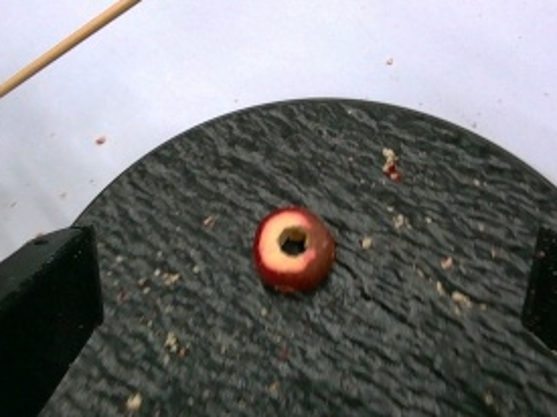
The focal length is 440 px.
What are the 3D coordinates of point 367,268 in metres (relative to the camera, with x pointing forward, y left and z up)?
(0.161, -0.032, -0.022)

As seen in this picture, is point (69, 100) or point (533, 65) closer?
point (533, 65)

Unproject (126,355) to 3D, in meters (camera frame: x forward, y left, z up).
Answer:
(0.160, 0.055, -0.053)

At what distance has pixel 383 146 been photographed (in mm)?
170

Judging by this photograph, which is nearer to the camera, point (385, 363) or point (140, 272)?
point (385, 363)

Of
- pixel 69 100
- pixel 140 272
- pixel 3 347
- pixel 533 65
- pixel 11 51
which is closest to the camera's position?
pixel 3 347

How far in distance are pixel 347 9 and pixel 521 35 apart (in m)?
0.083

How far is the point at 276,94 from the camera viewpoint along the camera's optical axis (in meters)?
0.210

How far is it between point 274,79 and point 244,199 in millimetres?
72

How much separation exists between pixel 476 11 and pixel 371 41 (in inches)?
2.06

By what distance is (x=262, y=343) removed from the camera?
0.158 m

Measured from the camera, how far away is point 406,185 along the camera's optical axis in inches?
6.52

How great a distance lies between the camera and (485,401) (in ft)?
0.455

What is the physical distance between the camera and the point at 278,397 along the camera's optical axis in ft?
0.493

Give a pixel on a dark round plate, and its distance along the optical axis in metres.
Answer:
(408, 359), 0.148 metres

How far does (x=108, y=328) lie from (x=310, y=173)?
0.097 meters

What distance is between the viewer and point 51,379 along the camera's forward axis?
72 mm

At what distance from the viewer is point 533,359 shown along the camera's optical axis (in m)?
0.139
